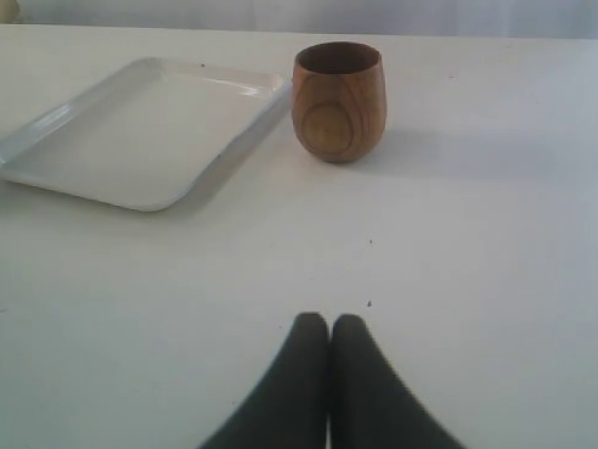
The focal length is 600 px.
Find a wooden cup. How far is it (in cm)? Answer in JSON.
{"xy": [338, 101], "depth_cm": 44.3}
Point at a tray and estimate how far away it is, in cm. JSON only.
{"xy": [129, 132], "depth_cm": 54.1}
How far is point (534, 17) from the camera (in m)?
0.73
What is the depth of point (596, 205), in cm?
42.2
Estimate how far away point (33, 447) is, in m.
0.28
